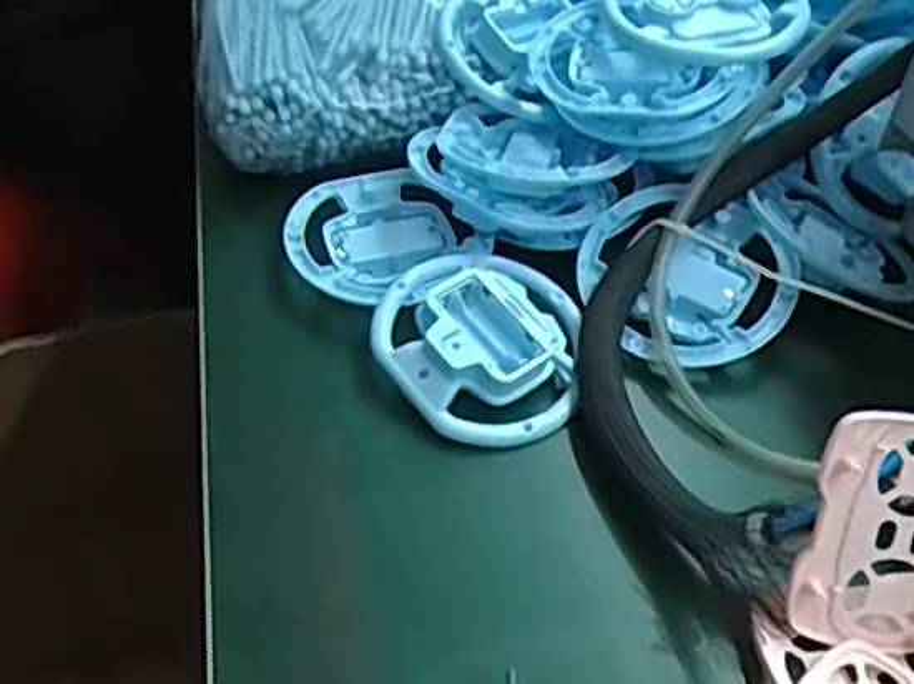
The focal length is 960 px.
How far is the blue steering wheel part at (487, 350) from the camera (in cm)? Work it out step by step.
Endpoints: (369, 344), (577, 344)
True span ≈ 9.8 cm
Apparent span = 577 − 369 = 208 px
Distance from the camera = focal length × true span ÷ apparent span = 960 × 9.8 ÷ 208 = 45.2 cm
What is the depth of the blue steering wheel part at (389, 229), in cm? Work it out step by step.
Endpoints: (282, 235), (494, 242)
True span ≈ 11.1 cm
Apparent span = √((494 − 282)² + (242 − 235)²) = 212 px
Distance from the camera = focal length × true span ÷ apparent span = 960 × 11.1 ÷ 212 = 50.3 cm
